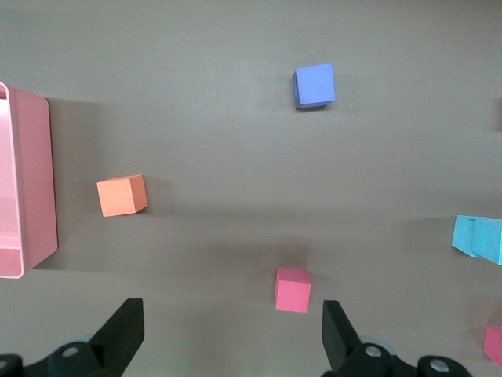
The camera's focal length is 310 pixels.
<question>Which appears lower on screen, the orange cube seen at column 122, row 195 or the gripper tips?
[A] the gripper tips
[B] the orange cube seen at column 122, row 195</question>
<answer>[A] the gripper tips</answer>
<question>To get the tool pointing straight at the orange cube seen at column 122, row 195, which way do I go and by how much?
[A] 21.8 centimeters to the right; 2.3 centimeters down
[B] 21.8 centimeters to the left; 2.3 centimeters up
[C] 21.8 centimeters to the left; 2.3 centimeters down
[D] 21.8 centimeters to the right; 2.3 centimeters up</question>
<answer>[B] 21.8 centimeters to the left; 2.3 centimeters up</answer>
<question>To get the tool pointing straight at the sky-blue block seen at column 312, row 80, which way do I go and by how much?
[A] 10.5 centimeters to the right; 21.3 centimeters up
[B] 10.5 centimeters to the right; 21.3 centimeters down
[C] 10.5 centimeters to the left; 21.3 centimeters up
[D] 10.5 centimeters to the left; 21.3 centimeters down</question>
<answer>[A] 10.5 centimeters to the right; 21.3 centimeters up</answer>
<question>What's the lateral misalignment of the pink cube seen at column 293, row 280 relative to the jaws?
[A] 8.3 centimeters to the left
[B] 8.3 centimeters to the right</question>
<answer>[B] 8.3 centimeters to the right</answer>
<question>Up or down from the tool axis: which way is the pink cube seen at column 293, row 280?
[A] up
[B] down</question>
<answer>[B] down</answer>
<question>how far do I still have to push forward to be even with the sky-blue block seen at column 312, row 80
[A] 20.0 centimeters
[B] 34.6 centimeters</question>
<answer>[B] 34.6 centimeters</answer>
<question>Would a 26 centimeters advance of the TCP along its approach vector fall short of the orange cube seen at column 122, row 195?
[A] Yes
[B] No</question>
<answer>[A] Yes</answer>
